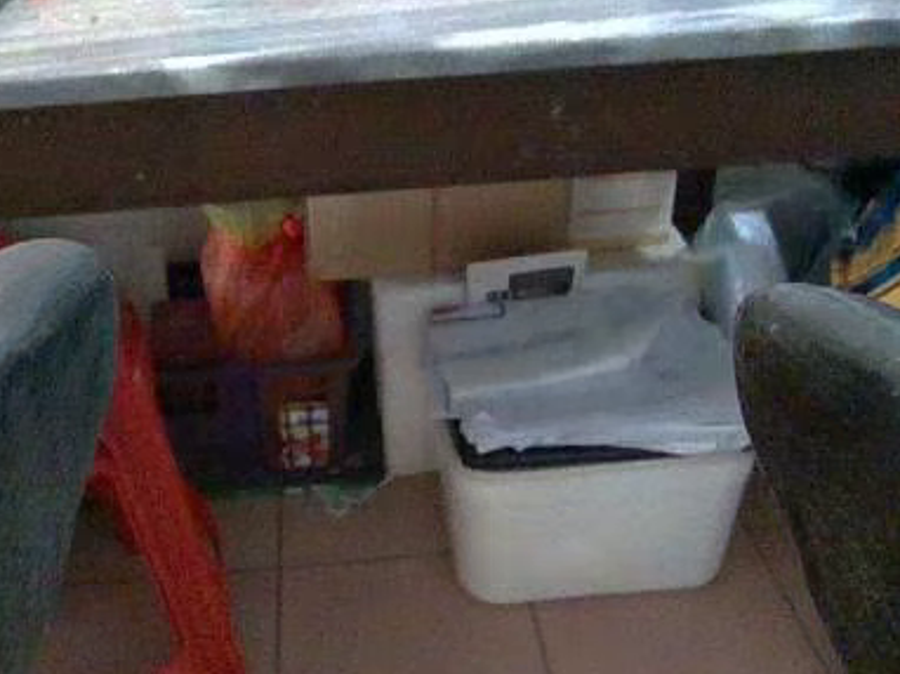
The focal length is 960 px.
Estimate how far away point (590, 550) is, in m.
0.968
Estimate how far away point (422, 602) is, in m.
1.014
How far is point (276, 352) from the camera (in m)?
1.120
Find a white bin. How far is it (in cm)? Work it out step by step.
Pixel: (623, 526)
Opposite edges: (447, 517), (730, 530)
Size in pixels = √((730 - 447)² + (530 - 517)²) = 283 px
True size ≈ 28.5 cm
Depth = focal length × true size / size in pixels = 960 × 28.5 / 283 = 96.7 cm
